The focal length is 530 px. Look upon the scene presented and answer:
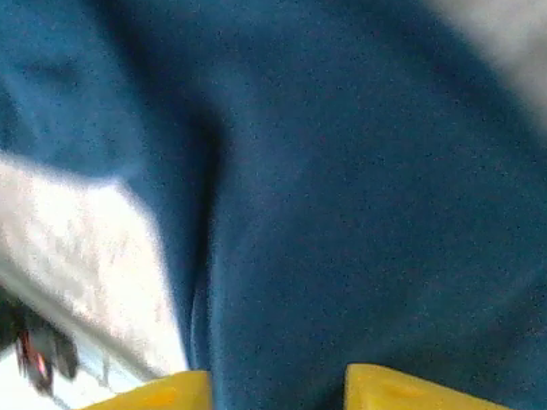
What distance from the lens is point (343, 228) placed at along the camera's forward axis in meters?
0.145

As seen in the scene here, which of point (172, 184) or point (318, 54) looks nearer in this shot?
point (318, 54)

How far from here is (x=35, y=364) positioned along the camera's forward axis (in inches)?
21.90

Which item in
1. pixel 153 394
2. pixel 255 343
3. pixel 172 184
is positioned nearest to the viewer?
pixel 153 394

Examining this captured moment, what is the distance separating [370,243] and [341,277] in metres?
0.012

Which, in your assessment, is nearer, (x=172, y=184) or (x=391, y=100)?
(x=391, y=100)

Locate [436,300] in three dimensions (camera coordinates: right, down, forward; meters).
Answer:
(0.045, 0.026, 0.144)

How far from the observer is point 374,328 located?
14.3 cm

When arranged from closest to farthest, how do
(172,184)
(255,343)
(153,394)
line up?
(153,394), (255,343), (172,184)

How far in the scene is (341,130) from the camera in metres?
0.148

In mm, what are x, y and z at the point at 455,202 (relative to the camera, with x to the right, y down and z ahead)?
(50, -1, 144)

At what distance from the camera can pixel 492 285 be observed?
0.473ft

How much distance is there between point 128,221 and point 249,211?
18.2 cm

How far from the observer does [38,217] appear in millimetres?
400

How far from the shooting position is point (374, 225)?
0.145 meters

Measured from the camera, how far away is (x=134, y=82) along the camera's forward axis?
195 mm

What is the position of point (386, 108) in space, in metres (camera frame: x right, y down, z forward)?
(0.031, -0.027, 0.146)

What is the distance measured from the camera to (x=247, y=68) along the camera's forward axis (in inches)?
6.50

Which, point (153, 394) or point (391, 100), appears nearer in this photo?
point (153, 394)

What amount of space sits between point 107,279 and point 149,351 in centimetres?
6.1

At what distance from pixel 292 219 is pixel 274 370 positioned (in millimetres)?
40

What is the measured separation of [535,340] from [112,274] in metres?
0.284

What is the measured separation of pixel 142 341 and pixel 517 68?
12.70 inches
